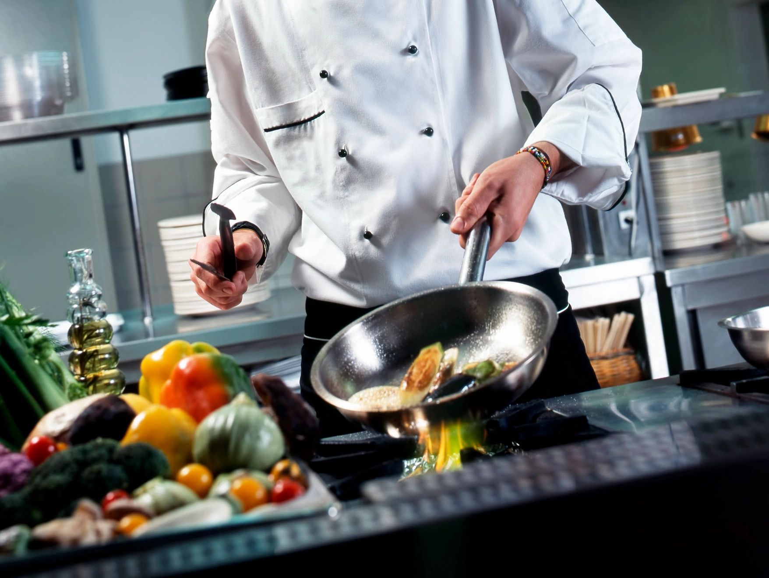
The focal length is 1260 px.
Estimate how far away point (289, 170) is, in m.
2.074
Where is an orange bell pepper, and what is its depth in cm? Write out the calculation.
Position in the image: (204, 384)
Endpoints: (160, 394), (246, 374)
Span in pixels = √((246 - 160)² + (394 - 374)²) = 88 px
True span ≈ 9.3 cm
Depth = focal length × true span / span in pixels = 1260 × 9.3 / 88 = 133.2 cm
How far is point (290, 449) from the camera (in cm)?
129.0
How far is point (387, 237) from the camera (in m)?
1.971
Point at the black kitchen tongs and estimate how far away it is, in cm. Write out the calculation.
Position in the image: (225, 245)
Endpoints: (223, 206), (223, 280)
Span in pixels = 280 - 206 = 74 px
True span ≈ 9.8 cm
Depth = focal length × true span / span in pixels = 1260 × 9.8 / 74 = 166.9 cm
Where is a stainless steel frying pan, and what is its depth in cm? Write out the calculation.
Position in the image: (448, 325)
Endpoints: (317, 392), (552, 302)
Span in pixels = √((552 - 317)² + (392 - 302)²) = 252 px
True span ≈ 31.1 cm
Depth = focal length × true span / span in pixels = 1260 × 31.1 / 252 = 155.5 cm
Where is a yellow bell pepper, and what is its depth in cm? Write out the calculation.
Position in the image: (165, 365)
Endpoints: (139, 387), (200, 341)
Span in pixels = √((200 - 139)² + (387 - 341)²) = 76 px
True span ≈ 8.6 cm
Depth = focal length × true span / span in pixels = 1260 × 8.6 / 76 = 142.6 cm
